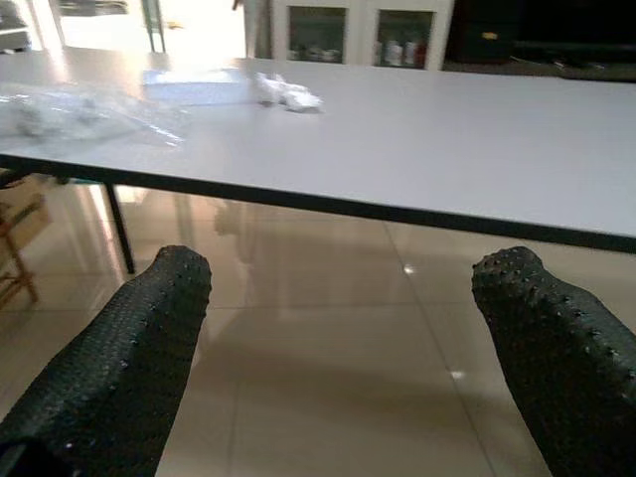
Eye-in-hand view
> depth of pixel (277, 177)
Approximately 36.5 centimetres.
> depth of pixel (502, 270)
Approximately 9.0 centimetres.
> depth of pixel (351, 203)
Approximately 33.3 centimetres.
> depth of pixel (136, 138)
Approximately 43.5 centimetres.
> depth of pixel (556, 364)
Approximately 7.2 centimetres.
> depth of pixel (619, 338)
Approximately 6.3 centimetres.
